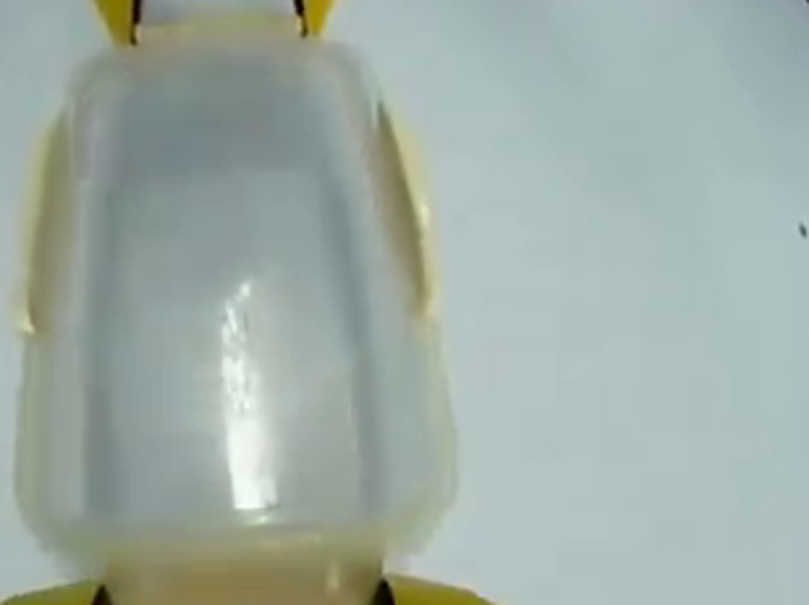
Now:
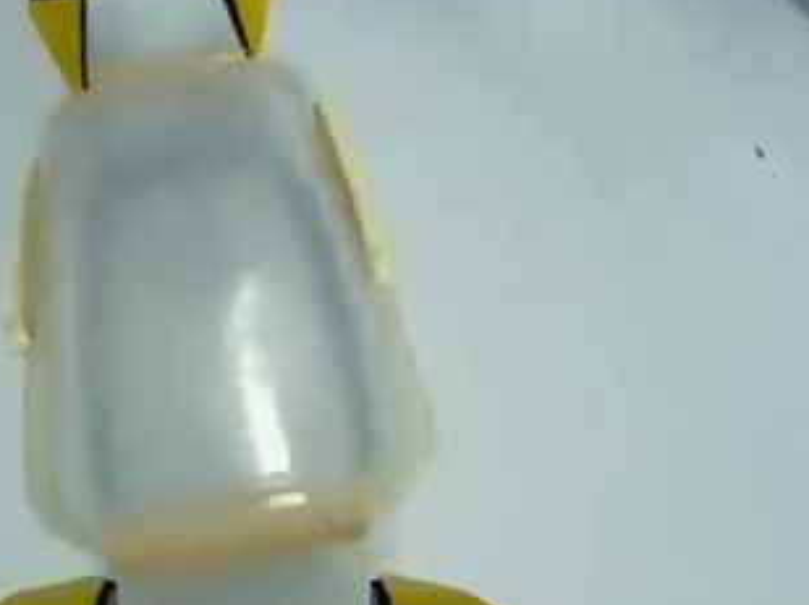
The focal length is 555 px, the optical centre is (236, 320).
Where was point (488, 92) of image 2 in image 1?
[546, 113]
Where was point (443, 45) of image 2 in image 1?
[506, 54]
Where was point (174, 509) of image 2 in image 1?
[173, 533]
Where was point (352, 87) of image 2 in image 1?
[407, 84]
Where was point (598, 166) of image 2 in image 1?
[645, 212]
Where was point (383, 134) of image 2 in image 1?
[434, 142]
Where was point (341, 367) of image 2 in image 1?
[365, 404]
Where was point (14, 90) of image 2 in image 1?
[45, 31]
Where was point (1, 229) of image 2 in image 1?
[15, 185]
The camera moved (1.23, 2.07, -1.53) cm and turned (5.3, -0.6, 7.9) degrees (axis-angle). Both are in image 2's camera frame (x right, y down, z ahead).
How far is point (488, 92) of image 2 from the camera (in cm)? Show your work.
Match in image 1: (546, 113)
Lens distortion: too large to triangulate
Depth by eye ~ 29.2 cm
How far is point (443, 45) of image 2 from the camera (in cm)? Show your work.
Match in image 1: (506, 54)
Lens distortion: too large to triangulate
Depth by eye ~ 31.6 cm
